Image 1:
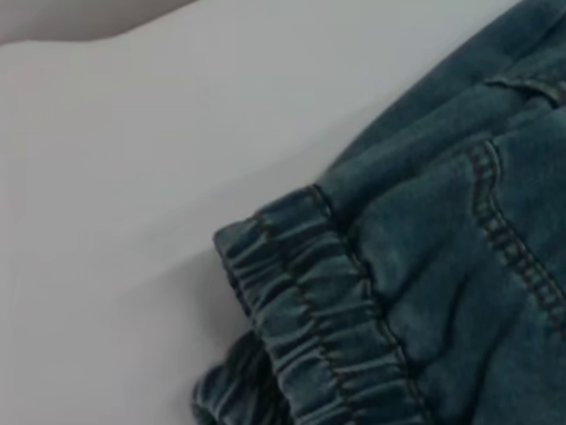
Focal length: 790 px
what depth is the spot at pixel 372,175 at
28.4 centimetres
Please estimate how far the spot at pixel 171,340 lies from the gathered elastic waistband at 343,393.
6.4 centimetres
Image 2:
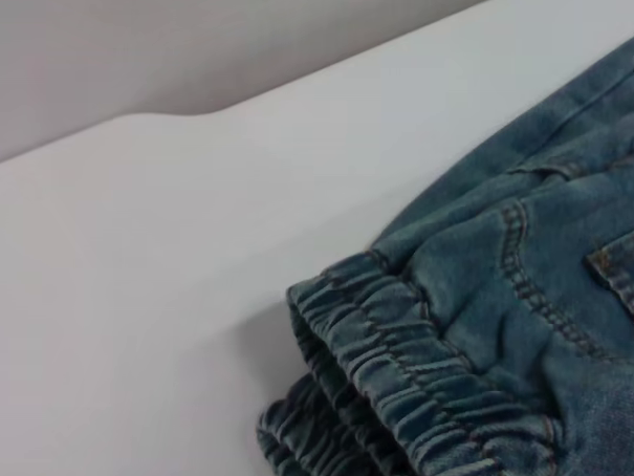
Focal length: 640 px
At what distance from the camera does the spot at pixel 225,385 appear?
26.5 centimetres
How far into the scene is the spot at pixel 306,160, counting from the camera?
31.8 centimetres
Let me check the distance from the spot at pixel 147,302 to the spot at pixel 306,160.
10.3 centimetres
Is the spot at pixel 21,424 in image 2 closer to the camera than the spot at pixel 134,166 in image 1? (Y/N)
Y
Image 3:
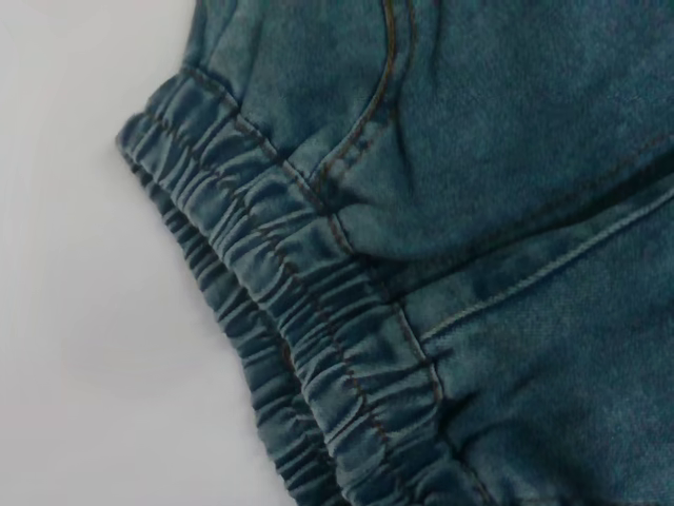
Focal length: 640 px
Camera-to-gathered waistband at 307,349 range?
21.6 centimetres
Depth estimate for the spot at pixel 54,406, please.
23.8 centimetres
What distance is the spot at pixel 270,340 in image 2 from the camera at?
27.2 centimetres
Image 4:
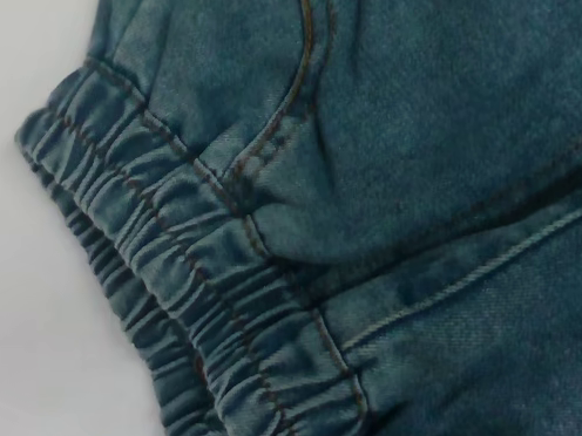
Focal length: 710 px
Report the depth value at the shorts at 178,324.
23.2 centimetres
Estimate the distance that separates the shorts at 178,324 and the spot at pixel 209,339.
1.3 centimetres
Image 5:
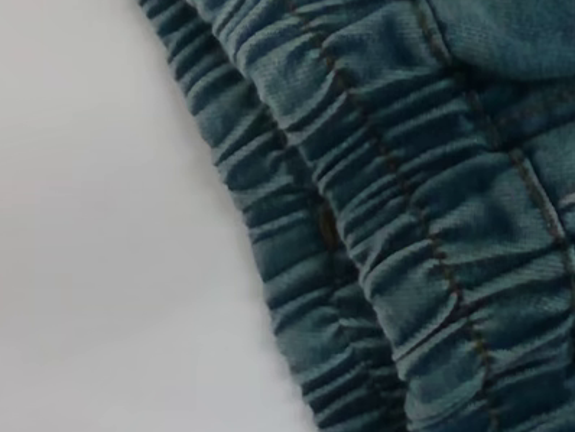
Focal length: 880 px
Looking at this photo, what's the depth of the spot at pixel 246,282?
19.4 centimetres
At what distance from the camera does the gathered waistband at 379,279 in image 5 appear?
17.7 centimetres
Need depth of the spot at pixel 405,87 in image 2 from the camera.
33.9 centimetres
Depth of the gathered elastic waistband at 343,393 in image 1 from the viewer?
24.8 centimetres
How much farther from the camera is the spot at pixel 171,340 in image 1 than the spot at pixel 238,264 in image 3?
5.2 centimetres
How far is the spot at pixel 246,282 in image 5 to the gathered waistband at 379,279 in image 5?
3.2 centimetres
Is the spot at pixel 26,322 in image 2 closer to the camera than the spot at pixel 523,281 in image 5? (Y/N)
N
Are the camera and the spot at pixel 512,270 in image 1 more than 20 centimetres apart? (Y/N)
Y
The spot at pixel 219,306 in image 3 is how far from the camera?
22.9 centimetres
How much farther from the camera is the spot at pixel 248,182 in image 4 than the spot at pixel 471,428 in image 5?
5.4 centimetres
